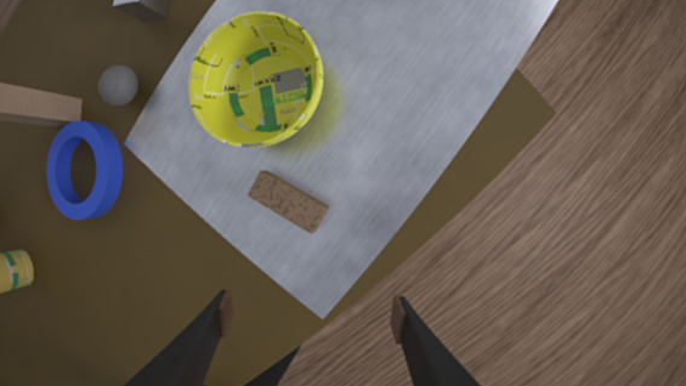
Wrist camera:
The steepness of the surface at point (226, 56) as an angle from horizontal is 66 deg.
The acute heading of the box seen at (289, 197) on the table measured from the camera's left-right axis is 29 deg.
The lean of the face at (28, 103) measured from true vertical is 0 deg.
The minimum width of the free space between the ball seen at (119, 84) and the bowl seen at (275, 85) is 4 inches.
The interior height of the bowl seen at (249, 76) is 2 inches.
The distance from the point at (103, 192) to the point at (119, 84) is 4 inches.
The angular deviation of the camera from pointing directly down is 8 deg.
